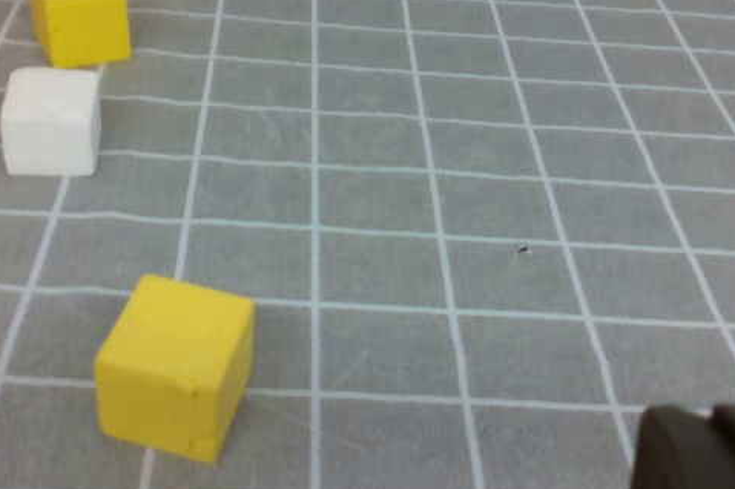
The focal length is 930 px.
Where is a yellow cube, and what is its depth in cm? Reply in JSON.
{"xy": [174, 357], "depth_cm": 25.1}
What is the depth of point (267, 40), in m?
0.45
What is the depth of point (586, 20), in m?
0.50
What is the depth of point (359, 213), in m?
0.36
